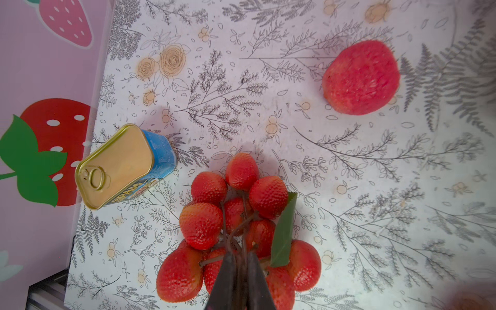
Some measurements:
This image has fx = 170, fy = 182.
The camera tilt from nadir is 12 degrees.
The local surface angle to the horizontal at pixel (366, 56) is 12 degrees.
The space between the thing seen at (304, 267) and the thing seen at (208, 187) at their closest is 0.069 m.
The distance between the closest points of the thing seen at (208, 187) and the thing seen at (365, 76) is 0.115 m.
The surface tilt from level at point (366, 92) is 33 degrees.
